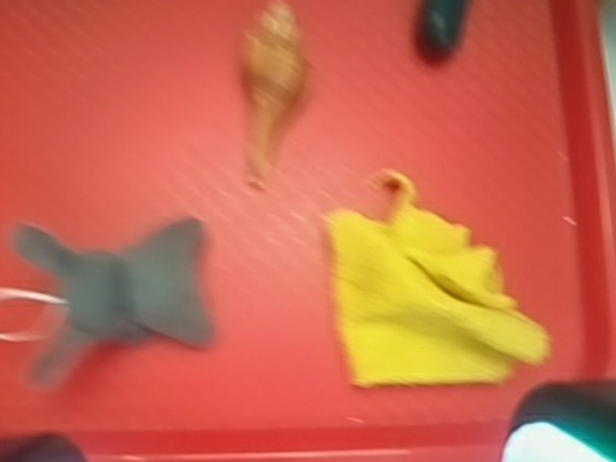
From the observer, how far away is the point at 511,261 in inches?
10.37

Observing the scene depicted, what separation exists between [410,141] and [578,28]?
0.352 ft

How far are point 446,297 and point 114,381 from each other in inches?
6.03

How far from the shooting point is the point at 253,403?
9.56 inches

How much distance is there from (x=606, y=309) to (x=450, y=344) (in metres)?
0.08

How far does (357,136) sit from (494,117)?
7.2 centimetres

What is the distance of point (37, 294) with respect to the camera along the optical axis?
249 millimetres

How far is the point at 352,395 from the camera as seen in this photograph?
0.806 feet

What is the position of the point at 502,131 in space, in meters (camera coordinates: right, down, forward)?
(0.099, -0.051, 0.278)

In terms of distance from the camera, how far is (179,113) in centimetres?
27.1

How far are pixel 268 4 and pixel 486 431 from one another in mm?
237

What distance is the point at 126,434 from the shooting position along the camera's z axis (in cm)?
23.6

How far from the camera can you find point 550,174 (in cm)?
27.4

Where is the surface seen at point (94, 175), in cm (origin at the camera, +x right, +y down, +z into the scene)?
(-10.2, -2.7, 26.3)

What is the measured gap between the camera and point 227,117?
0.892 ft

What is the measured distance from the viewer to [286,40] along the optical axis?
0.835 feet

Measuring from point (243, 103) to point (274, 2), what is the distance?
0.06 m

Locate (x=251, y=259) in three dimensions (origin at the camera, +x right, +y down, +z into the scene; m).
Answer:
(-0.026, 0.013, 0.257)
